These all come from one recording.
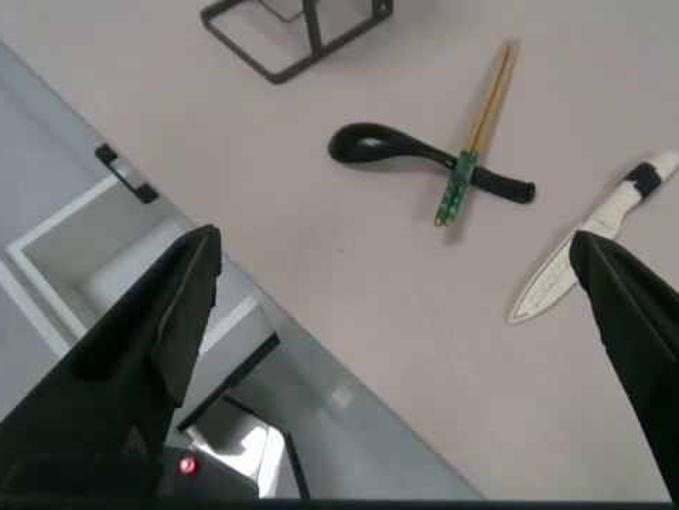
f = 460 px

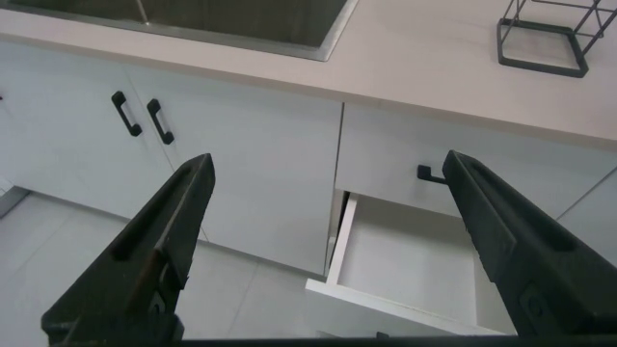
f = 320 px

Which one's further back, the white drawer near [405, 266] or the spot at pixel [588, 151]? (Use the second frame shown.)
The white drawer near [405, 266]
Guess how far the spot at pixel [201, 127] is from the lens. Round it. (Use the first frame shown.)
40 centimeters
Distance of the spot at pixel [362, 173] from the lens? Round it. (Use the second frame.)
54 centimeters
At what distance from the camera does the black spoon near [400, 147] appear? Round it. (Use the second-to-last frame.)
36 centimeters
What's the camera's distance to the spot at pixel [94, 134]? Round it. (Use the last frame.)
69 centimeters
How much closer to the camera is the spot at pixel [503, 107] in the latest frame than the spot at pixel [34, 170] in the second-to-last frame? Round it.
81 centimeters
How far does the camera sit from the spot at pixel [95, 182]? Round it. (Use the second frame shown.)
86 centimeters
